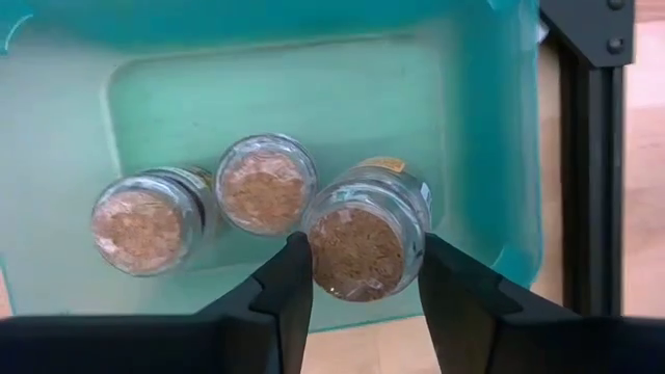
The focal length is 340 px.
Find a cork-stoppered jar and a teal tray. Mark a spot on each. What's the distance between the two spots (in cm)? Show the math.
Cork-stoppered jar: at (266, 178), depth ≈ 11.7 cm
Teal tray: at (141, 81), depth ≈ 16.3 cm
Offset across the image ≈ 8.5 cm
Depth offset = 16.3 − 11.7 = 4.6 cm
Straight-line distance = √(offset across the image² + depth offset²) = √(8.5² + 4.6²) = 9.7 cm
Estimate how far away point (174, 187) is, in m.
0.12
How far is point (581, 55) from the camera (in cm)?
16.3
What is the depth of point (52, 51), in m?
0.16
